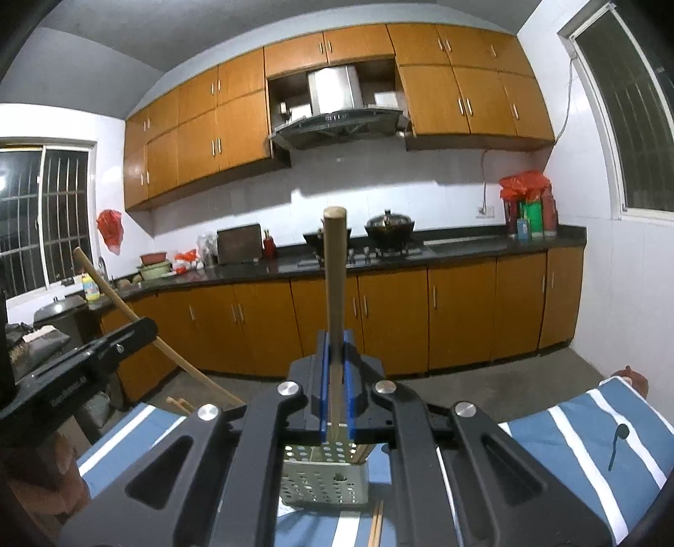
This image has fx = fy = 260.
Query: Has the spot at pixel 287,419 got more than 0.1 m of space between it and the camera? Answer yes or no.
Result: no
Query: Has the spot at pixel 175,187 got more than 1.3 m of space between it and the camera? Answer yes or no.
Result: yes
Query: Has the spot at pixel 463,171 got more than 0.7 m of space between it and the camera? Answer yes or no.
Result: yes
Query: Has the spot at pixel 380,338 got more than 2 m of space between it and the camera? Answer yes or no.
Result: no
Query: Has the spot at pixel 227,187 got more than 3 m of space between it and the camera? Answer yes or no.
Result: no
